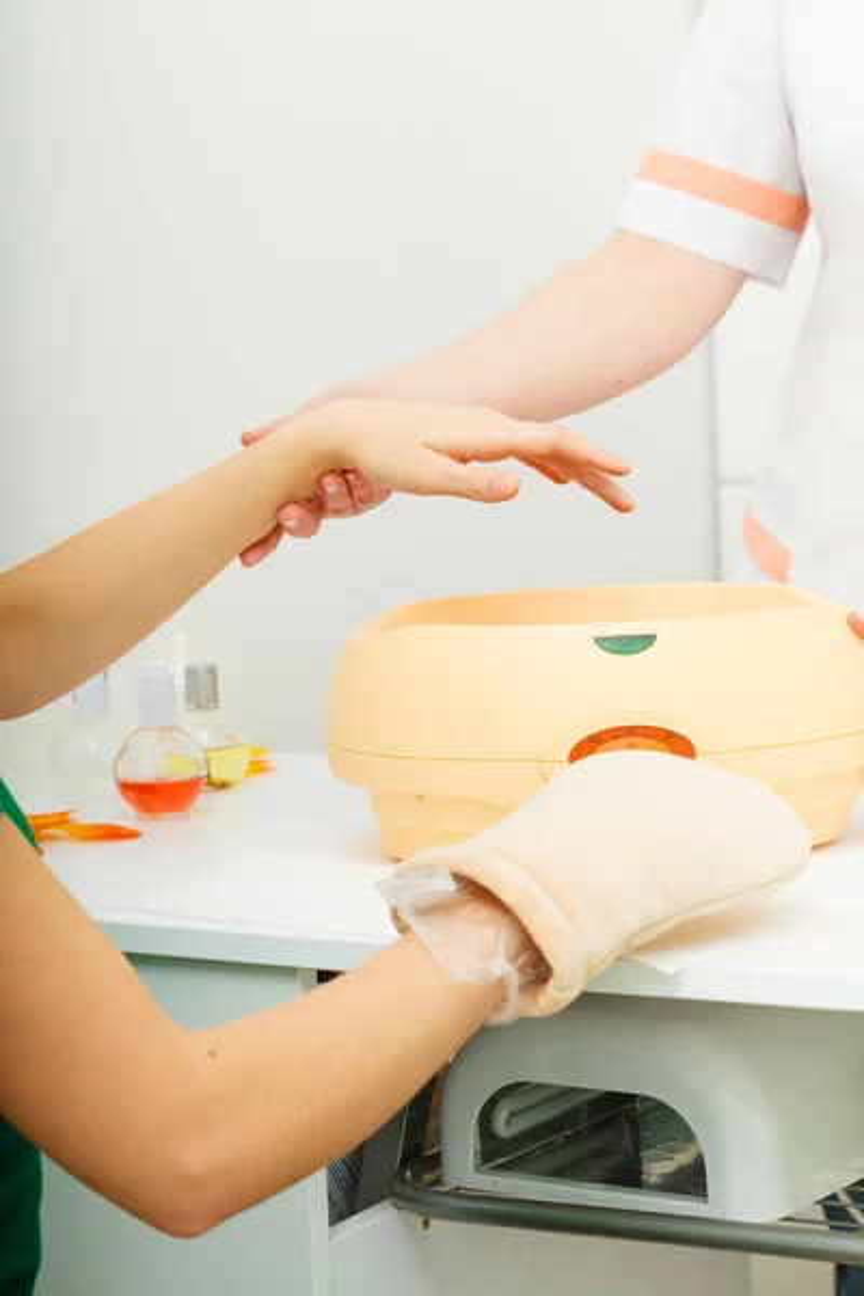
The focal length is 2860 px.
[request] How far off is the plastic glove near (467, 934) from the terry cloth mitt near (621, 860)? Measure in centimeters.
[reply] It's about 10.5cm.
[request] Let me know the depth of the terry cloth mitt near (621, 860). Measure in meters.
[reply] About 1.699m from the camera.
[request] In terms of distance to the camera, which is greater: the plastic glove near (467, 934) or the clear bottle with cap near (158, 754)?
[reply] The clear bottle with cap.
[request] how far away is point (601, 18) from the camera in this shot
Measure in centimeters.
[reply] Its depth is about 310.6cm.
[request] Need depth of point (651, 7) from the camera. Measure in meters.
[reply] Roughly 3.101m from the viewpoint.
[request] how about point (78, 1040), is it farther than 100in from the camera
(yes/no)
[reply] No.
